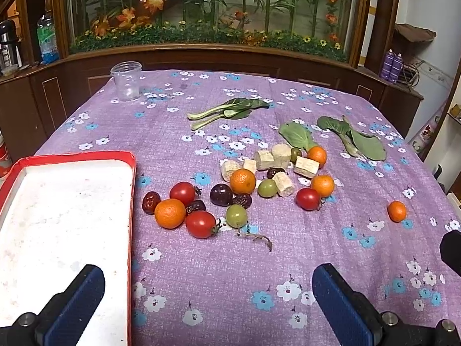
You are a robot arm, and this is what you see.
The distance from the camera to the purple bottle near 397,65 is 41.5 inches.
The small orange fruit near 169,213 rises 1.1 inches from the work surface.
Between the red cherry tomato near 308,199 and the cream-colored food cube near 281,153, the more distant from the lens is the cream-colored food cube.
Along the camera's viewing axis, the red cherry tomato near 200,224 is 10.6 inches out.
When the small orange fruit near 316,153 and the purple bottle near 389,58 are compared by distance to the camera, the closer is the small orange fruit.
